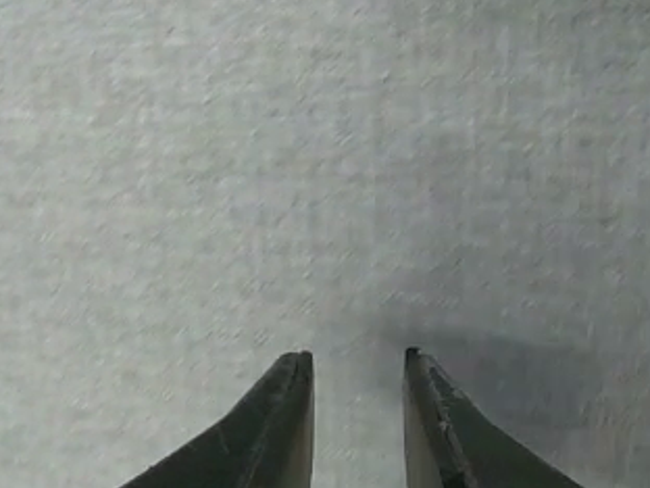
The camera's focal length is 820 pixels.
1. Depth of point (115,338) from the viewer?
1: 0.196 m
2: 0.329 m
1
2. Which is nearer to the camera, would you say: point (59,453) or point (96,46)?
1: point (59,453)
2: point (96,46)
2
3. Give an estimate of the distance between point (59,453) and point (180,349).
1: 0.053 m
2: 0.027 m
1
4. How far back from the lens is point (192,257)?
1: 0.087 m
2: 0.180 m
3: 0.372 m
2
